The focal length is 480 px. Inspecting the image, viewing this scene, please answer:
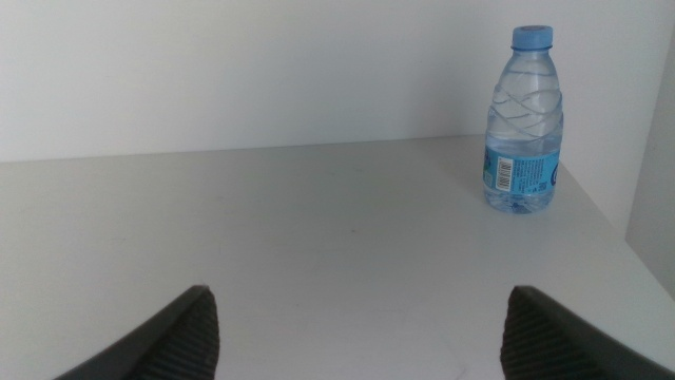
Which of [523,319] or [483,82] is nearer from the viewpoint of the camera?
[523,319]

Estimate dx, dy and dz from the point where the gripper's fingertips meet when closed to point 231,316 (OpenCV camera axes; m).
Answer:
(-0.082, 0.061, 0.240)

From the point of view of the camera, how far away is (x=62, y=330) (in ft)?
1.180

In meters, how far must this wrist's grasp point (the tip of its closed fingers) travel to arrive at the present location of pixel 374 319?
0.233

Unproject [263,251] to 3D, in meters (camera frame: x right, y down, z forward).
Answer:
(-0.061, 0.054, 0.432)

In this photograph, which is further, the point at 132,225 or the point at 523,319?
the point at 132,225

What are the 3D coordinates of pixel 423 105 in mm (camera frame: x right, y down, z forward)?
(120, -113, 618)

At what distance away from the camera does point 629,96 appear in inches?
23.58

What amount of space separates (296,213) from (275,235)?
44 mm

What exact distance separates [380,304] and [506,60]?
0.379 metres

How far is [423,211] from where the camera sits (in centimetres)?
47.4

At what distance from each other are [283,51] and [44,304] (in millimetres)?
373

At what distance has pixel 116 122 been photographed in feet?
2.114

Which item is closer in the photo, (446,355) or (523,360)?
(523,360)

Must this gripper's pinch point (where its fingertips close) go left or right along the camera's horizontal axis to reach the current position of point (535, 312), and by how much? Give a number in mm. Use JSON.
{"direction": "right", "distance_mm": 36}

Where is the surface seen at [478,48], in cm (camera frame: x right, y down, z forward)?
(17.8, -17.4, 57.8)

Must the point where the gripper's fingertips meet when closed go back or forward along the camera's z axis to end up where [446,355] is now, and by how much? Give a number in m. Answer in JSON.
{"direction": "forward", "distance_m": 0.190}

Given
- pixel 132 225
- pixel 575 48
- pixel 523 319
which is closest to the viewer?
pixel 523 319

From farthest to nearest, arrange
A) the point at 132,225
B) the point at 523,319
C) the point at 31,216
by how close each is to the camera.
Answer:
the point at 31,216 > the point at 132,225 > the point at 523,319

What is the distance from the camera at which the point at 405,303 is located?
1.167ft

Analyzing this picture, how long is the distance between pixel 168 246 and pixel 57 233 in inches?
5.25

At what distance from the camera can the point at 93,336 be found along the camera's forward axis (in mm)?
352

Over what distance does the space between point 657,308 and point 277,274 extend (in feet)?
0.917

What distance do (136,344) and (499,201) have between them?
41.5cm

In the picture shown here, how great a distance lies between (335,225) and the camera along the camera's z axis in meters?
0.464

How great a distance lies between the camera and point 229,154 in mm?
648

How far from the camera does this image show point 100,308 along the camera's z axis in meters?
0.379
